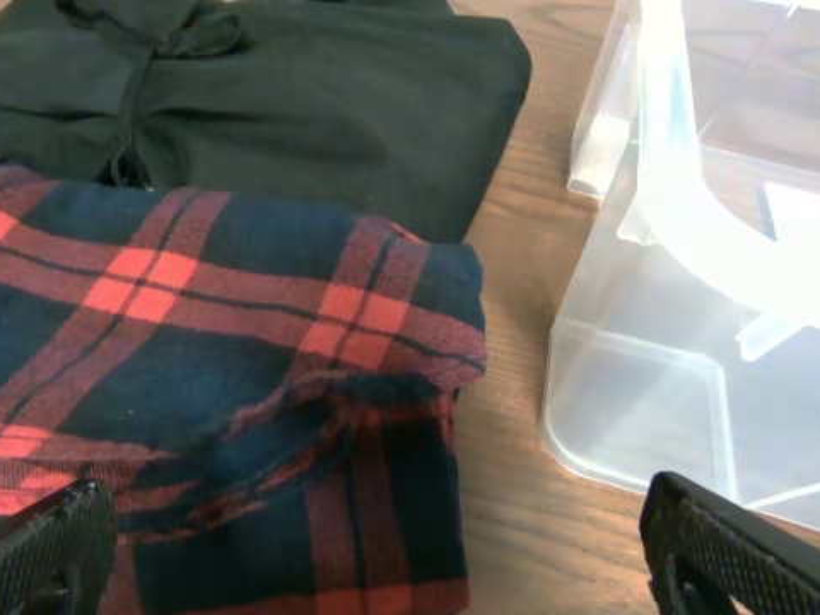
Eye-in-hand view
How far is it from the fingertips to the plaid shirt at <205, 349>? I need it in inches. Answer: ~4.0 inches
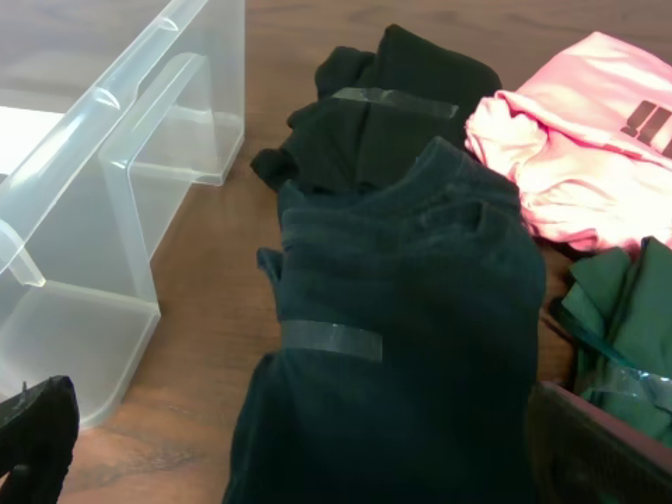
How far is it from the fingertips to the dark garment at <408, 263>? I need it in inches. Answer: ~5.5 inches
